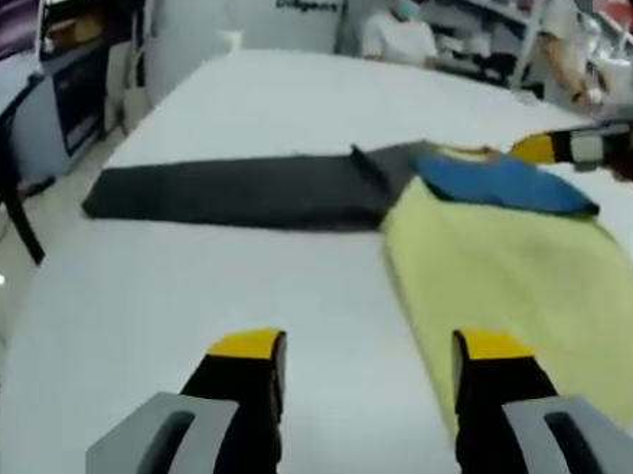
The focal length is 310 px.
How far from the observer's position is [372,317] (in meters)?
0.210

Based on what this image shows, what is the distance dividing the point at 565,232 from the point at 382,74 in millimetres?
627

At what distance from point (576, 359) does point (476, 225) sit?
174mm

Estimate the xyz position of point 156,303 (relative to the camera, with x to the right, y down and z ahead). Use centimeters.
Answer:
(-11.6, 5.0, 19.6)

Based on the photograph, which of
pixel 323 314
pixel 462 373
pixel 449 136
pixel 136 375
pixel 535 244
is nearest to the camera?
pixel 462 373

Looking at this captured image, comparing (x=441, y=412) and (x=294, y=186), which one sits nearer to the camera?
(x=441, y=412)

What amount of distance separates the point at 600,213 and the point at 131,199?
2.201 ft

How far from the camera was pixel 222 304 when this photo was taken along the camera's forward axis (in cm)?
20.5

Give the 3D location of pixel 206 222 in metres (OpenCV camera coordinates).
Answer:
(-0.098, -0.011, 0.260)

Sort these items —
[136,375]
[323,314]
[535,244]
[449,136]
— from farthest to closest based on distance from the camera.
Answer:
[449,136] > [535,244] > [323,314] > [136,375]

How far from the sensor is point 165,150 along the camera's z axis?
33.1 cm

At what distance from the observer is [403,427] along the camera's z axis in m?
0.154

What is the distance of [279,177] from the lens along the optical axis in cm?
31.5

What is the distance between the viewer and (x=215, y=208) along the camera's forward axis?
273 millimetres

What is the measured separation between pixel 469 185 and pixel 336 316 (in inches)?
9.36

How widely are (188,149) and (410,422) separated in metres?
0.352

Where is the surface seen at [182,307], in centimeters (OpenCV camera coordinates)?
(-9.5, 5.1, 19.8)

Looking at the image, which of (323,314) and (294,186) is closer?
(323,314)

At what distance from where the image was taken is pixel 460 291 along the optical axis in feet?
0.747

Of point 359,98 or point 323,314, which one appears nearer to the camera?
point 323,314

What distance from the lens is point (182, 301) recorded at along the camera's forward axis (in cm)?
20.1

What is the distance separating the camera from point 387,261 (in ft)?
0.813

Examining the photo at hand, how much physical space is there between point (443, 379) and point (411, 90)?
0.666 m
